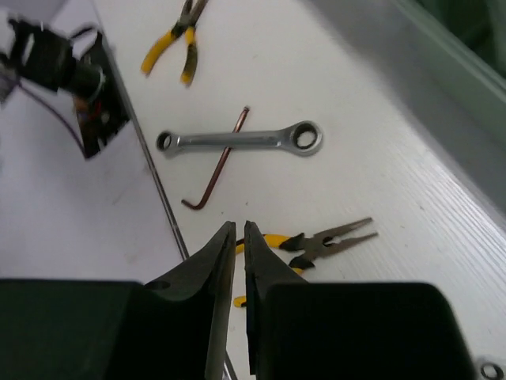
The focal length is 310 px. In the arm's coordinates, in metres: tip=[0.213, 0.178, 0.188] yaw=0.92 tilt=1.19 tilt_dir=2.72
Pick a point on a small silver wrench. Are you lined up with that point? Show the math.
Small silver wrench: pixel (285, 138)
Going straight down, the gripper lands at: (335, 250)
Gap right in the image ≈ -0.044 m
Gap up in the image ≈ 0.119 m
Image right, in the arm's axes = (cos(yaw), sin(yaw)) = (cos(0.92), sin(0.92)) = (0.606, 0.796)
Image up, in the arm's axes = (-sin(yaw), cos(yaw)) = (-0.796, 0.606)
Move = gap right × image right + gap up × image up = -0.044 × (0.606, 0.796) + 0.119 × (-0.796, 0.606) = (-0.121, 0.037) m
Target = tip + move = (0.213, 0.178) + (-0.121, 0.037) = (0.092, 0.215) m
Distance to move = √((-0.121)² + 0.037²) = 0.127 m
Lined up (within 0.02 m)? 0.127 ≥ 0.02, so no
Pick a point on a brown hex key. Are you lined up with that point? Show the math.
Brown hex key: pixel (243, 115)
Going straight down, the gripper lands at: (335, 250)
Gap right in the image ≈ -0.102 m
Gap up in the image ≈ 0.166 m
Image right, in the arm's axes = (cos(yaw), sin(yaw)) = (cos(0.92), sin(0.92)) = (0.606, 0.796)
Image up, in the arm's axes = (-sin(yaw), cos(yaw)) = (-0.796, 0.606)
Move = gap right × image right + gap up × image up = -0.102 × (0.606, 0.796) + 0.166 × (-0.796, 0.606) = (-0.194, 0.019) m
Target = tip + move = (0.213, 0.178) + (-0.194, 0.019) = (0.019, 0.197) m
Distance to move = √((-0.194)² + 0.019²) = 0.195 m
Lined up (within 0.02 m)? 0.195 ≥ 0.02, so no
